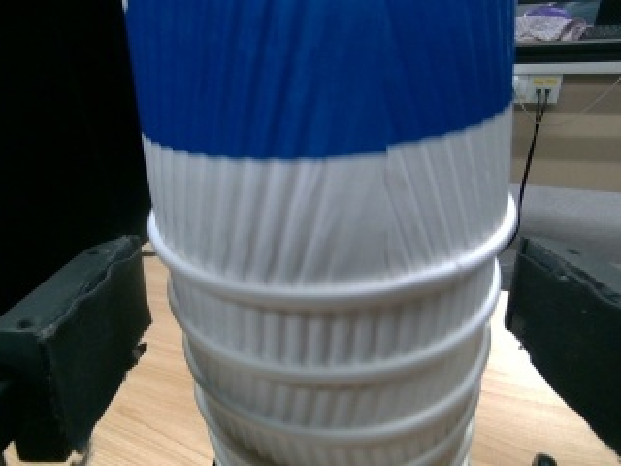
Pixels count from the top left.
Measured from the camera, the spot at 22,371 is 0.060 metres away.
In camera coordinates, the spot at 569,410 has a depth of 0.313 metres.
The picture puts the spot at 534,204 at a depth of 1.962 metres.
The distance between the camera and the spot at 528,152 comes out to 1.348 metres.
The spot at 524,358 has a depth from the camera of 0.358 metres.
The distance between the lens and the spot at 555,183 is 1.387 metres.
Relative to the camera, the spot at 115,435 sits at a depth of 0.314 metres.
